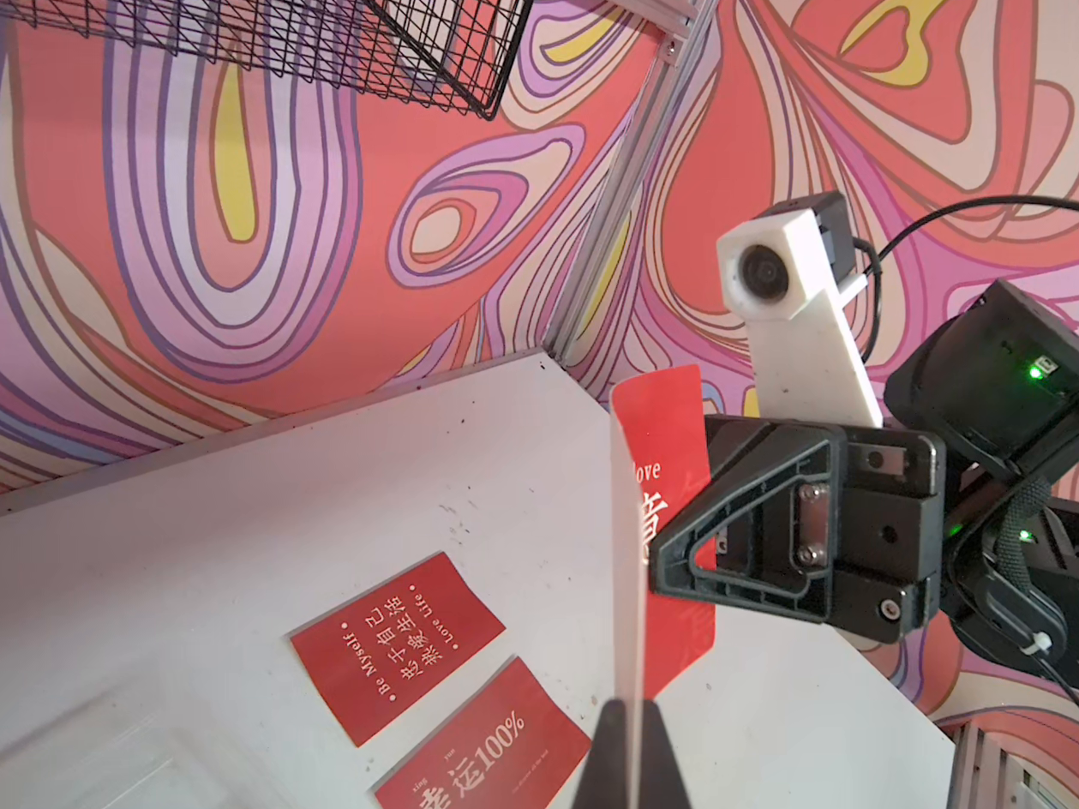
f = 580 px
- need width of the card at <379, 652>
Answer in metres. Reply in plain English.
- The card at <379, 652> is approximately 0.093 m in width.
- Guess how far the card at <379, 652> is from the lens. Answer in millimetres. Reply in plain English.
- From where the picture was taken, the card at <379, 652> is about 462 mm away.
